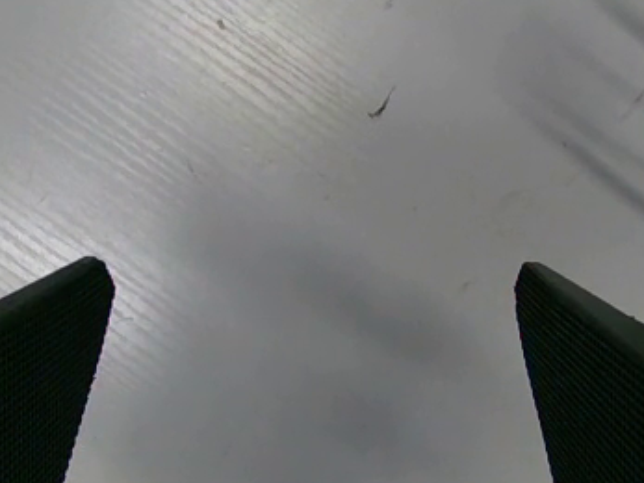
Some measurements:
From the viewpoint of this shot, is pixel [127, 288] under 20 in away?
yes
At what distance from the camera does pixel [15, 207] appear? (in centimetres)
27.5 cm
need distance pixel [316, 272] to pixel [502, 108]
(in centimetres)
10.0 cm
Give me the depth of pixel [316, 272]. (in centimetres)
29.0 cm
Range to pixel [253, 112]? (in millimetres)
280 mm
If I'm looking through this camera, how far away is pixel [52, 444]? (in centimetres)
12.7 cm
